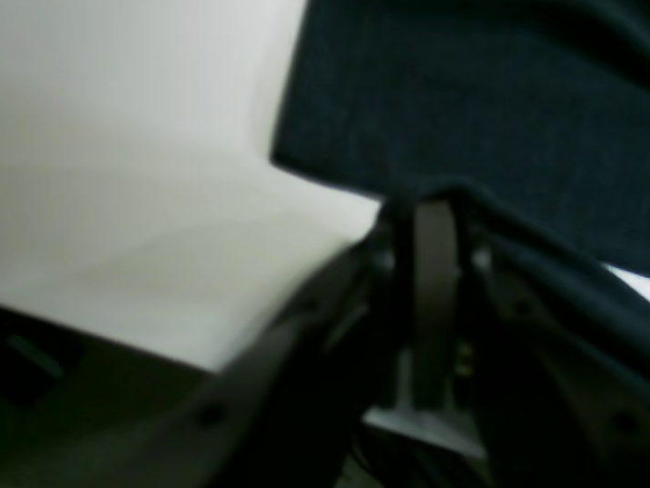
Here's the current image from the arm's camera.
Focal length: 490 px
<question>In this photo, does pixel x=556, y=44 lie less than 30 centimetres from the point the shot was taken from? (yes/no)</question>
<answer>yes</answer>
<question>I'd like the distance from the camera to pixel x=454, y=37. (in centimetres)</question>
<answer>15.7 centimetres</answer>
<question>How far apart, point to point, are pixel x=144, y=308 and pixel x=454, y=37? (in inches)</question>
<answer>4.9 inches</answer>
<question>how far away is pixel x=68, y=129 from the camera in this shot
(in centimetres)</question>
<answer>14.3 centimetres</answer>
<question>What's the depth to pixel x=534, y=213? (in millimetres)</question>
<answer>164 millimetres</answer>
